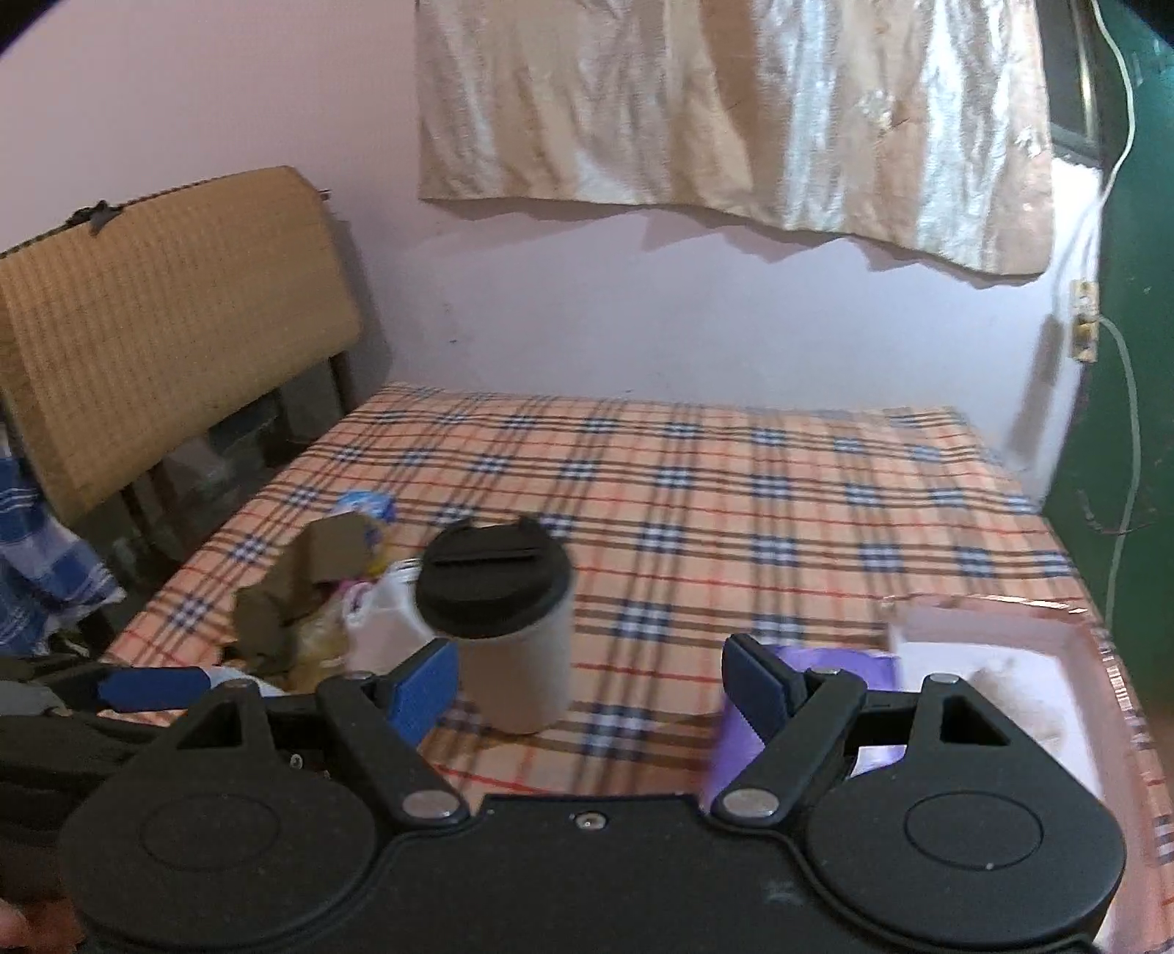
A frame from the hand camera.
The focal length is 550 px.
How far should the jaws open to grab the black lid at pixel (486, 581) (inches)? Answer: 3.0 in
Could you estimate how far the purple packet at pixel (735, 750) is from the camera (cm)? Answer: 21.9 cm
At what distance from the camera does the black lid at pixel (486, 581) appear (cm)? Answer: 24.9 cm
